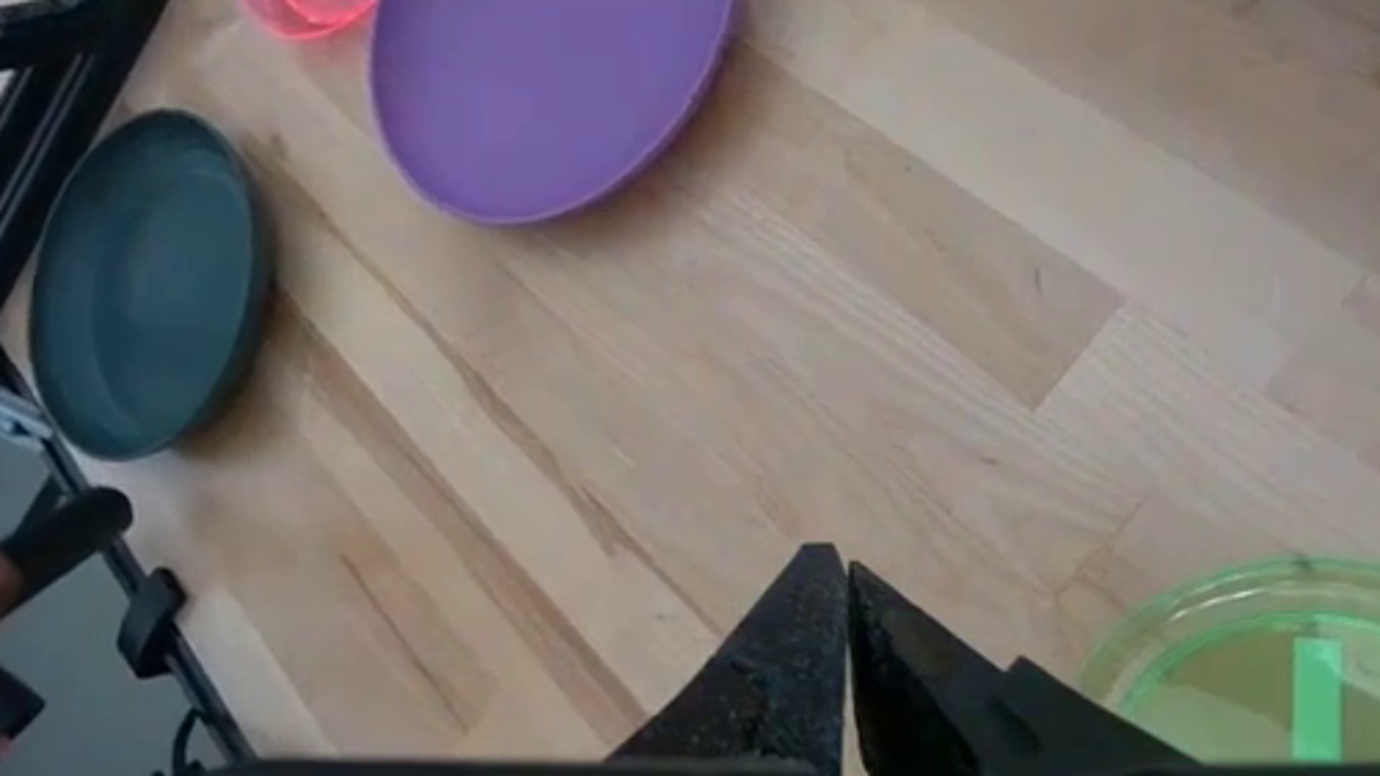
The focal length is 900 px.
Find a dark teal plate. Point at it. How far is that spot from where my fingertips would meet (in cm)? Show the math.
Where the fingertips would meet: at (830, 576), depth ≈ 10.9 cm
Dark teal plate: at (152, 282), depth ≈ 50.9 cm
Forward = object depth − fingertip depth = 50.9 − 10.9 = 40.0 cm
Right of the fingertips ≈ -35.0 cm
Down from the fingertips ≈ -10.0 cm
Distance = √(forward² + right² + down²) = √(40.0² + (-35.0)² + (-10.0)²) = 54.1 cm
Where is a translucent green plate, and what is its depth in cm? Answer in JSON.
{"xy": [1309, 661], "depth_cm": 26.6}
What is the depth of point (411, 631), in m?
0.413
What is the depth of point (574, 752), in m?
0.371
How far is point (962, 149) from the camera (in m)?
0.326
